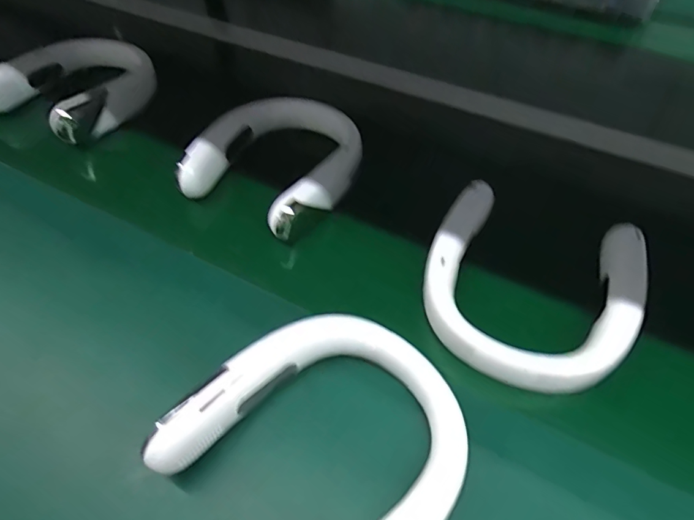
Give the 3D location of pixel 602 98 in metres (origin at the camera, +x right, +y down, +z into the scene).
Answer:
(0.532, -0.336, 0.970)

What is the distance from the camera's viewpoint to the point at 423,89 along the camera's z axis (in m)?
1.045

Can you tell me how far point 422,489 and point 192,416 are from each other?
0.171 m

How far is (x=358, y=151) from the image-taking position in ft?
1.867

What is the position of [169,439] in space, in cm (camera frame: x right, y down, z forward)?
(-12.7, 12.8, 33.2)

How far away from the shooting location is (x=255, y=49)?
145.6 cm

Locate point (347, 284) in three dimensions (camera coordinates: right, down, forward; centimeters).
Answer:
(0.0, 6.0, 112.2)

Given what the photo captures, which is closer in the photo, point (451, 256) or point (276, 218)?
point (451, 256)

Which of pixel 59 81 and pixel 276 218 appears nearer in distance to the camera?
pixel 276 218

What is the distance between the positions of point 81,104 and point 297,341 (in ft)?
1.505

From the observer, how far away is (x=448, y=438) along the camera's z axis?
338 millimetres

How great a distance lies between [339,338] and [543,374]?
16.9cm

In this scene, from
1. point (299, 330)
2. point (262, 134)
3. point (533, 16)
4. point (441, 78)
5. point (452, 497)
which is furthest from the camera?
point (441, 78)

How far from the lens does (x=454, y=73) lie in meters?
1.036

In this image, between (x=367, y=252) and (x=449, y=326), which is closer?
(x=449, y=326)

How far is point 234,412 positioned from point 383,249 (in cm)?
79.2

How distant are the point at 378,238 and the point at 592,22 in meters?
0.624

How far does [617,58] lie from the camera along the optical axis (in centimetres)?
90.9

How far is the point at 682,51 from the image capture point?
1159 millimetres

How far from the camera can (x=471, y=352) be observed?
1.288 feet

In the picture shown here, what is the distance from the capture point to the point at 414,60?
1.084 meters

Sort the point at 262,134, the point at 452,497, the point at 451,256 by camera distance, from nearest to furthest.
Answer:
the point at 452,497 → the point at 451,256 → the point at 262,134

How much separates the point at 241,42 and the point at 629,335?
55.67 inches
